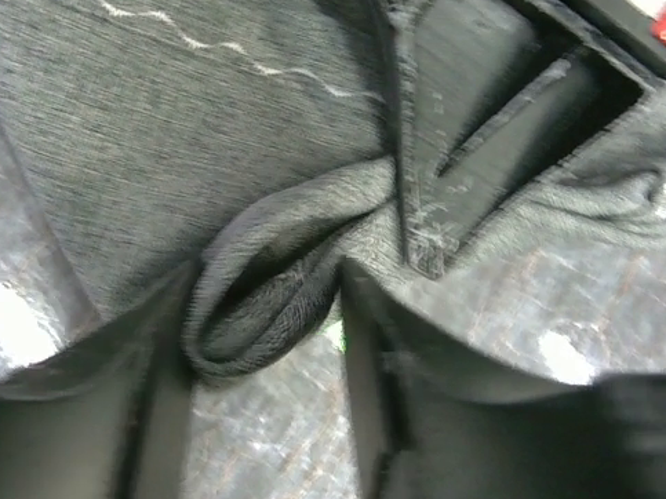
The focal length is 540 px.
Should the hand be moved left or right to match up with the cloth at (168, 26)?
I'm going with left.

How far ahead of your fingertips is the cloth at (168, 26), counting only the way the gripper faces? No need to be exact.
Approximately 0.06 m.

